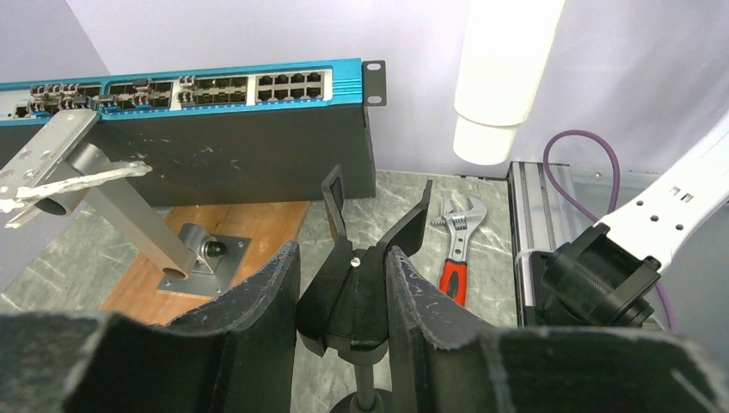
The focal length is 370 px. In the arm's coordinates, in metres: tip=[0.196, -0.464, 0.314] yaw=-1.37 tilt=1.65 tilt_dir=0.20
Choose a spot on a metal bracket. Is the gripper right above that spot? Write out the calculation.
Metal bracket: pixel (373, 66)
Where the gripper would land: (348, 256)
Gap right in the image ≈ 0.010 m
Gap up in the image ≈ 0.216 m
Image right, in the arm's axes = (cos(yaw), sin(yaw)) = (cos(-1.37), sin(-1.37)) = (0.199, -0.980)
Image up, in the arm's axes = (-sin(yaw), cos(yaw)) = (0.980, 0.199)
Move = gap right * image right + gap up * image up = 0.010 * (0.199, -0.980) + 0.216 * (0.980, 0.199) = (0.214, 0.033) m
New position = tip + move = (0.196, -0.464) + (0.214, 0.033) = (0.410, -0.431) m
Distance to move = sqrt(0.214^2 + 0.033^2) = 0.217 m
Lined up (within 0.02 m)? 0.217 >= 0.02, so no
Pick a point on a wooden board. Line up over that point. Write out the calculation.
Wooden board: pixel (266, 223)
Where the gripper would land: (348, 256)
Gap right in the image ≈ -0.162 m
Gap up in the image ≈ 0.280 m
Image right, in the arm's axes = (cos(yaw), sin(yaw)) = (cos(-1.37), sin(-1.37)) = (0.199, -0.980)
Image up, in the arm's axes = (-sin(yaw), cos(yaw)) = (0.980, 0.199)
Move = gap right * image right + gap up * image up = -0.162 * (0.199, -0.980) + 0.280 * (0.980, 0.199) = (0.242, 0.214) m
New position = tip + move = (0.196, -0.464) + (0.242, 0.214) = (0.438, -0.250) m
Distance to move = sqrt(0.242^2 + 0.214^2) = 0.323 m
Already lined up (within 0.02 m)? 0.323 >= 0.02, so no
